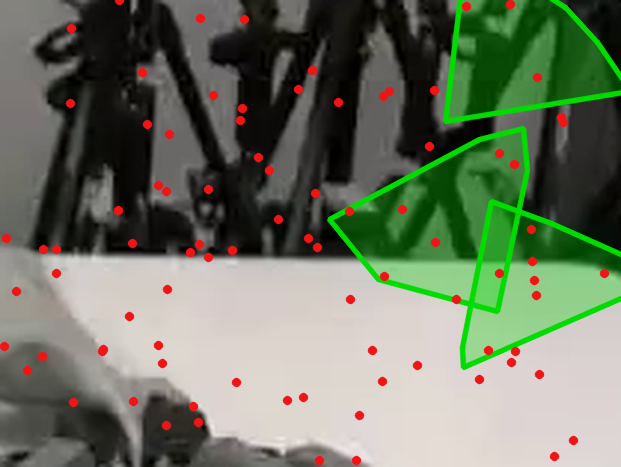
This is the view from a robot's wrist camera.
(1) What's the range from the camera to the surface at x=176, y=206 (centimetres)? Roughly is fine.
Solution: That's 107 centimetres.
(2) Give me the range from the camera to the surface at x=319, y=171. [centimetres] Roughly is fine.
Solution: Depth: 113 centimetres.
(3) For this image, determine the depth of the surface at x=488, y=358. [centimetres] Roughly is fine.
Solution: The depth is 51 centimetres.
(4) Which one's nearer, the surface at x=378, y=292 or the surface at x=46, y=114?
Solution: The surface at x=378, y=292 is nearer the lens.
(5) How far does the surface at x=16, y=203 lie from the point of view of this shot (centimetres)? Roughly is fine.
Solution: Estimated at 147 centimetres.
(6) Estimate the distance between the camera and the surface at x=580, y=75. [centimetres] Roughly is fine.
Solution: 121 centimetres, roughly.
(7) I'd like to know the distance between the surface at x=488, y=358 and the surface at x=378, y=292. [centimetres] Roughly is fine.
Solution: Around 9 centimetres.
